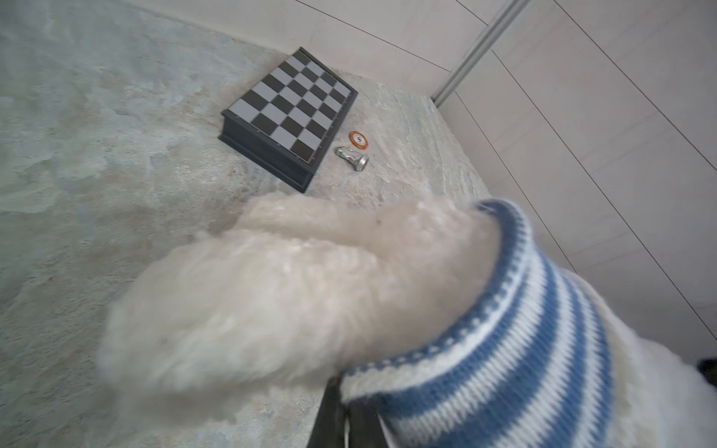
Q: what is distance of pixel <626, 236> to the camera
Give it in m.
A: Somewhere near 0.540 m.
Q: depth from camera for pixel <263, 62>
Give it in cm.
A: About 43.4 cm from the camera.
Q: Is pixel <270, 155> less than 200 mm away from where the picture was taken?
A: no
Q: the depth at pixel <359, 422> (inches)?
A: Roughly 2.5 in.
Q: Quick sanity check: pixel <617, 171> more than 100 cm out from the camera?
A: no
